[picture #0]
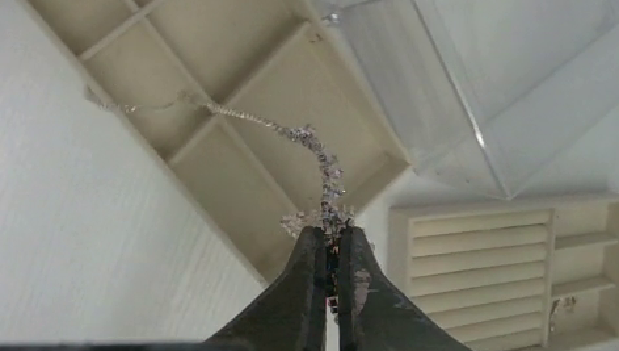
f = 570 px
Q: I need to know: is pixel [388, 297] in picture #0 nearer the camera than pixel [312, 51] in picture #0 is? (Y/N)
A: Y
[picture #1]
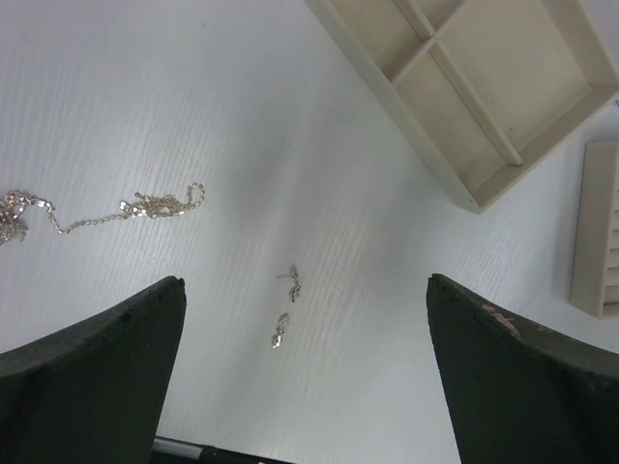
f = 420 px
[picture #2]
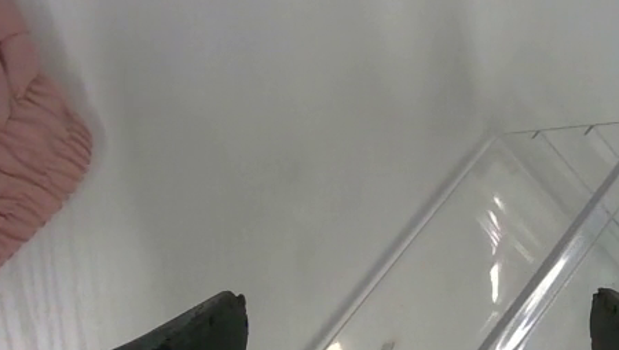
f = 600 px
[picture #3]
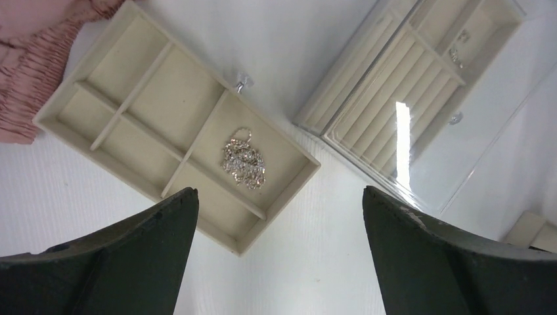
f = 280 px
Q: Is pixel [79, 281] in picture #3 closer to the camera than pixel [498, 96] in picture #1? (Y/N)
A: Y
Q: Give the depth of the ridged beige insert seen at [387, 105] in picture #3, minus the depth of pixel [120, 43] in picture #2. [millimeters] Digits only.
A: 80
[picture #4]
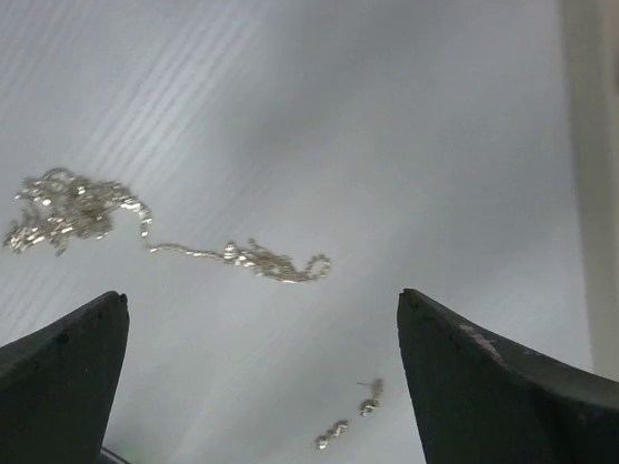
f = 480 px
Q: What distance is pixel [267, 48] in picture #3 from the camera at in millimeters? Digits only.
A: 283
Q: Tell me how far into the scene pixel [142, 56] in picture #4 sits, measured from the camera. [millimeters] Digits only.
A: 214
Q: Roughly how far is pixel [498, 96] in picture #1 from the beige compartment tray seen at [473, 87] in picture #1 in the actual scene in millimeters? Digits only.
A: 28
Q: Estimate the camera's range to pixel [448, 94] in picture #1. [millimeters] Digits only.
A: 285
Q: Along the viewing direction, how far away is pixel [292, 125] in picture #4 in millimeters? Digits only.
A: 231
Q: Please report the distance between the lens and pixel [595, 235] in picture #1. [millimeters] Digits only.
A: 310
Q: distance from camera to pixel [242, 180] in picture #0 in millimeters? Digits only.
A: 373
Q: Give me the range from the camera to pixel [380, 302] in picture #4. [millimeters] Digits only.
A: 268
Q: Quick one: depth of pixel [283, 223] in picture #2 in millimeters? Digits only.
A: 256
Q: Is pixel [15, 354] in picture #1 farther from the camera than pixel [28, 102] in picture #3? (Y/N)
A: N
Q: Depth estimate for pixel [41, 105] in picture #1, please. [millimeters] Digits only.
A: 256
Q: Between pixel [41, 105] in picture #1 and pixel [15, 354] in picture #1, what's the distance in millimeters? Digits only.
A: 228
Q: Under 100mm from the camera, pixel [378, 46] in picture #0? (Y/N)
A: N
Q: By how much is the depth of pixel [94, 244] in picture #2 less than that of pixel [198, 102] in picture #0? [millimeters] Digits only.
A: 117
